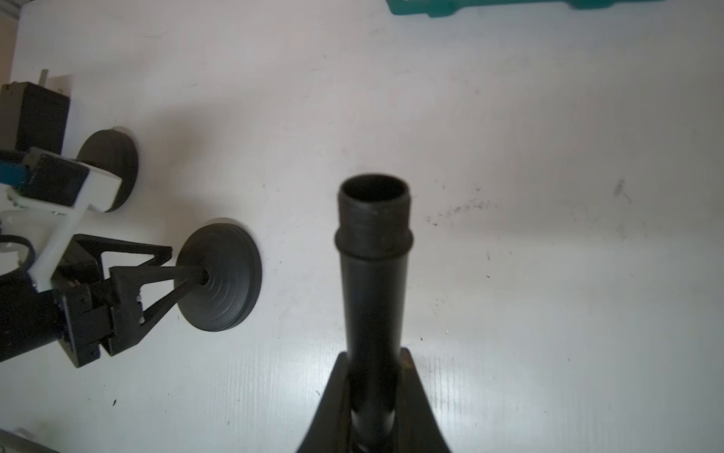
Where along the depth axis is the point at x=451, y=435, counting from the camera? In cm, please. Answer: 21.5 centimetres
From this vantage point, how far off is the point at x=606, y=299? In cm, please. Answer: 19.5 centimetres
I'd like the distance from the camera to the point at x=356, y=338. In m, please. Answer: 0.064 metres
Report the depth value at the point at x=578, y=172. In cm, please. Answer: 20.9 centimetres
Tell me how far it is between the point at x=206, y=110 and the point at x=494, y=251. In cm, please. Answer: 38.1 centimetres
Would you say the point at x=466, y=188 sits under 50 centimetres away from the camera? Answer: Yes
